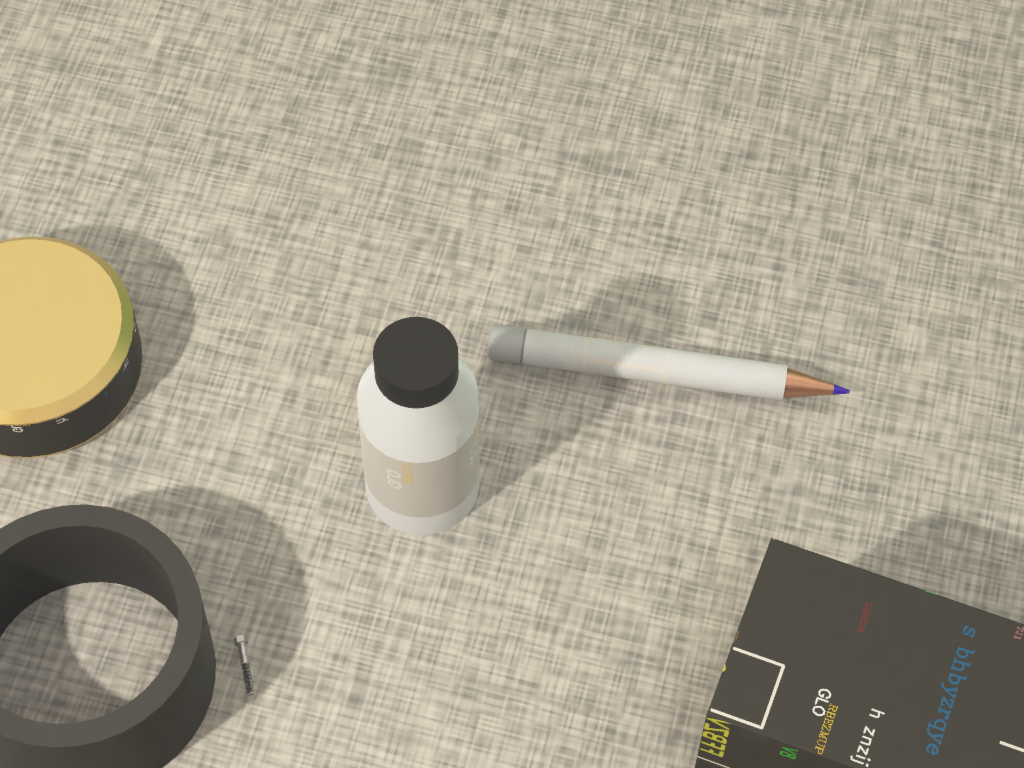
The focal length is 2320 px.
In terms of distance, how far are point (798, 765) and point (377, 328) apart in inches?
10.31

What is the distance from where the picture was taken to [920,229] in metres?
0.960

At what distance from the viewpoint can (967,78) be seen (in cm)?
100.0

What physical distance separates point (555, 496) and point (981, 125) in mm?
256

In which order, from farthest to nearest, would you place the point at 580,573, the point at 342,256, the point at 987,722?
the point at 342,256
the point at 580,573
the point at 987,722

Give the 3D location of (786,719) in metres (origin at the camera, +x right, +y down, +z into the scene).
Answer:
(0.092, 0.112, 0.774)

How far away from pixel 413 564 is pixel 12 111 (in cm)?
27.5

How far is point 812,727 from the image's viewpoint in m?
0.773

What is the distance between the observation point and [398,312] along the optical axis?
3.077 ft

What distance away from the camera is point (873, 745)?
770mm

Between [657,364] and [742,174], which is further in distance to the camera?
[742,174]

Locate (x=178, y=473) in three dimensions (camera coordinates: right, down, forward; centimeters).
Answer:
(-13.0, 3.5, 90.0)

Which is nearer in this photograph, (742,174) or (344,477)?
(344,477)

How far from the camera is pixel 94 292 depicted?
90.0cm

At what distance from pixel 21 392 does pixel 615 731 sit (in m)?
0.257

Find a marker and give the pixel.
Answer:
(653, 364)

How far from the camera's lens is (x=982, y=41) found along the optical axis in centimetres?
101.0

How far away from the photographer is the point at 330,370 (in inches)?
36.37
